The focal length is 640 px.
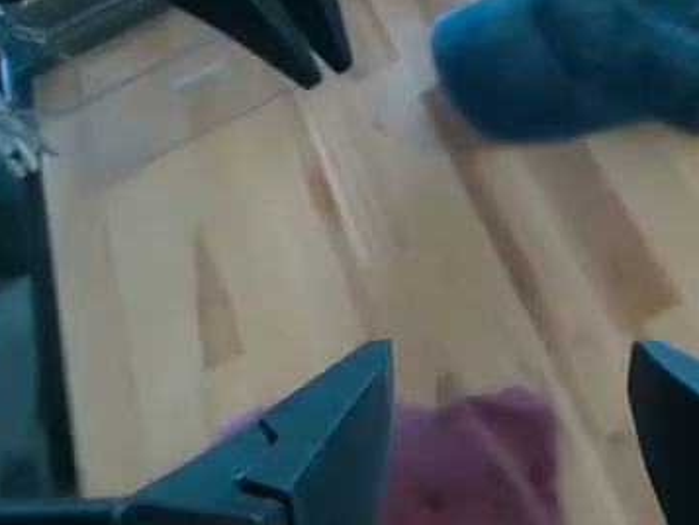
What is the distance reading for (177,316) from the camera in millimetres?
480

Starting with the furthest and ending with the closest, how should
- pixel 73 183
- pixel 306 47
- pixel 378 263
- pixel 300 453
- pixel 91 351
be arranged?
1. pixel 73 183
2. pixel 91 351
3. pixel 378 263
4. pixel 306 47
5. pixel 300 453

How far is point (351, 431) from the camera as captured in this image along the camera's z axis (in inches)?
3.09

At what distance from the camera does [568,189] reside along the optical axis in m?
0.403

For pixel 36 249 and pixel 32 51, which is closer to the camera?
pixel 36 249

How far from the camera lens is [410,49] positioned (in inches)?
19.58

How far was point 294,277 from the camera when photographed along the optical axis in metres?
0.456

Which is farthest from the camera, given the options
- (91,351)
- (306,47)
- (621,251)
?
(91,351)

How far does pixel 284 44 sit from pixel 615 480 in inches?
10.90

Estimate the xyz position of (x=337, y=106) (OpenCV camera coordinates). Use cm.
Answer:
(-0.7, -12.1, 50.2)

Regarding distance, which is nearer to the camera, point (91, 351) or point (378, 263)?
point (378, 263)

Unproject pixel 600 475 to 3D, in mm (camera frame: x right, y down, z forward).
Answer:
(138, 118, 331)

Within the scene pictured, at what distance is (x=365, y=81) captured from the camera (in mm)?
501

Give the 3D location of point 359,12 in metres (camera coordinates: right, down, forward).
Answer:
(0.010, -0.209, 0.533)

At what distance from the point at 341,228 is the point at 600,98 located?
0.198m

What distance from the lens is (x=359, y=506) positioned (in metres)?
0.084

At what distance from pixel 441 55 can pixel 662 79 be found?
14.8 cm

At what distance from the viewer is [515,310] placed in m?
0.386

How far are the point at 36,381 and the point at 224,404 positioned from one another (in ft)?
0.518

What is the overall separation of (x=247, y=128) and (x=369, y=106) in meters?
0.103

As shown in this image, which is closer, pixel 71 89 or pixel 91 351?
pixel 91 351

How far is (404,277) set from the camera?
1.391 ft

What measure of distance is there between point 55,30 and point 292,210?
331 millimetres
